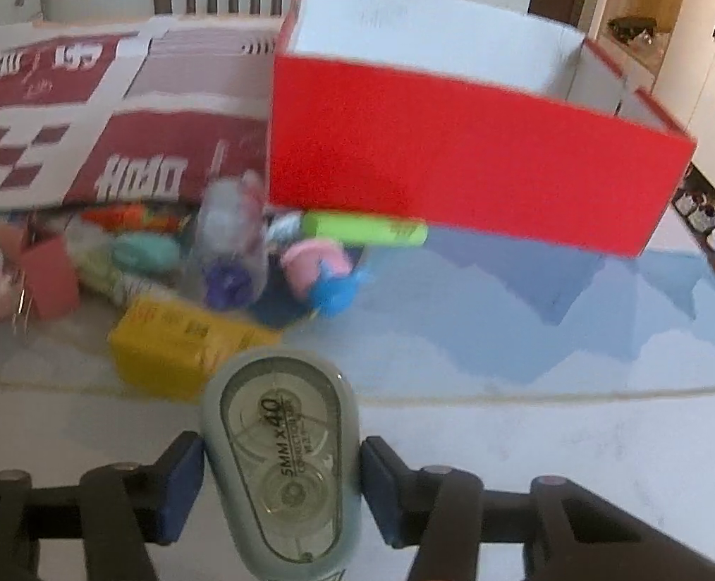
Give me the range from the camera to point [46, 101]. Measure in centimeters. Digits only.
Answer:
41.9
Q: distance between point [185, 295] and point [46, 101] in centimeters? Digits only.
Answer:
31.0
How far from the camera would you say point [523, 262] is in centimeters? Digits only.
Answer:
34.2
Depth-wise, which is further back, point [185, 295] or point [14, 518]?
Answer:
point [185, 295]
